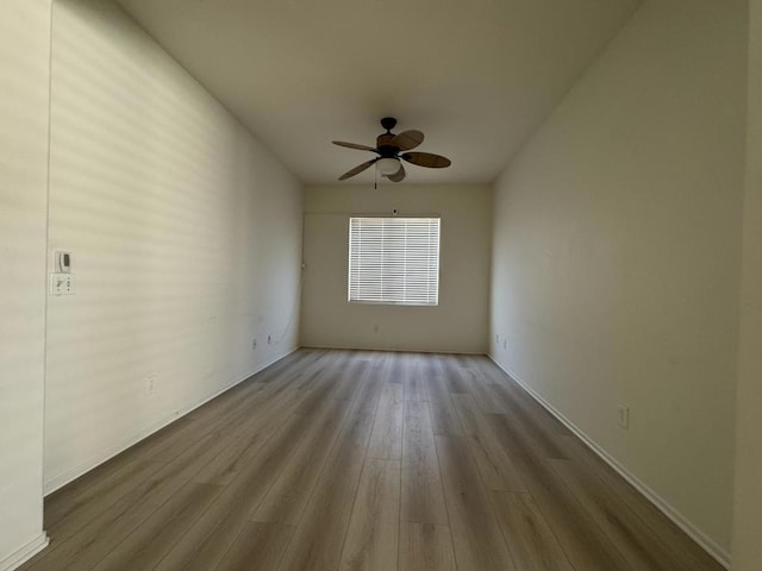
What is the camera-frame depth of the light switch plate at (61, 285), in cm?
171.6
